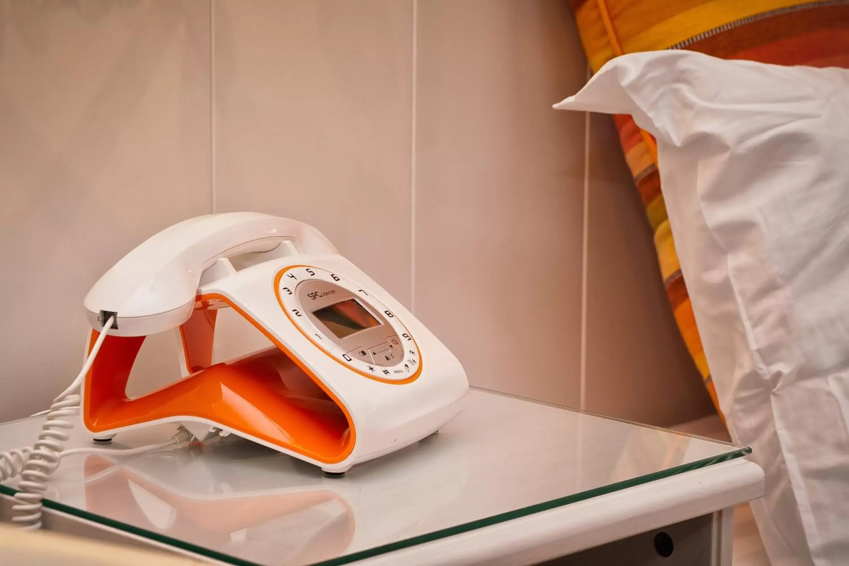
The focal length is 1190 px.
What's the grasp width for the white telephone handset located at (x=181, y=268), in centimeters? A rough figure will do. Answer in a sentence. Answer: The real-world width of the white telephone handset located at (x=181, y=268) is close to 6 centimeters.
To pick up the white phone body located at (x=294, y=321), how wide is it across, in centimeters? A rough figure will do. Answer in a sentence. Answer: The width of the white phone body located at (x=294, y=321) is 14 centimeters.
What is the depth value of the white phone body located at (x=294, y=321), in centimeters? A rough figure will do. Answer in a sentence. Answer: The white phone body located at (x=294, y=321) is at a depth of 80 centimeters.
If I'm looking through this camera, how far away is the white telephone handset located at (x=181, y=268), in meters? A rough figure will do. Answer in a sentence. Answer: From the lens, the white telephone handset located at (x=181, y=268) is about 0.78 meters away.
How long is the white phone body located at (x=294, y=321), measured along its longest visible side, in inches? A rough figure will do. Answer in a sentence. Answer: In the real world, the longest dimension of the white phone body located at (x=294, y=321) is about 10 inches.
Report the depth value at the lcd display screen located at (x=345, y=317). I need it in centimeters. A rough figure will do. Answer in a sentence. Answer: In camera coordinates, the lcd display screen located at (x=345, y=317) has a depth of 84 centimeters.
